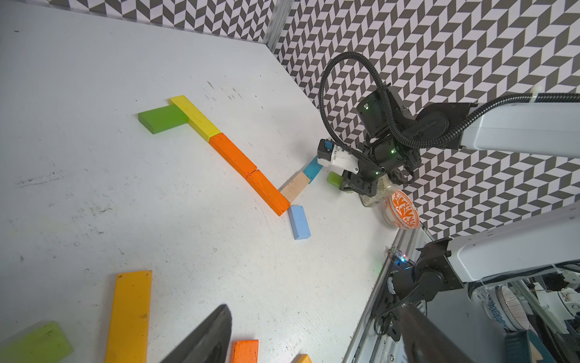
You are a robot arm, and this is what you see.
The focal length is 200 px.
Is the yellow block at (131, 300) still farther away than 10 centimetres along the line the tool tip is pointing?
1) Yes
2) No
Answer: 2
How far off is the light blue block at (299, 222) from the hand's fingertips?
1) 3.8 centimetres
2) 28.9 centimetres
3) 14.7 centimetres
4) 7.5 centimetres
Answer: 2
How far left/right must the TCP travel to sit in line with the yellow block at (131, 300)?
1) 17.9 centimetres to the right
2) 17.9 centimetres to the left
Answer: 2
By how much should the gripper move forward to bring its tips level with the wood block at (256, 179)?
1) 28.0 centimetres
2) 19.1 centimetres
3) 60.2 centimetres
4) 41.1 centimetres
Answer: 1
Before grasping the wood block at (256, 179), does the gripper need to go left?
1) Yes
2) No
Answer: 1
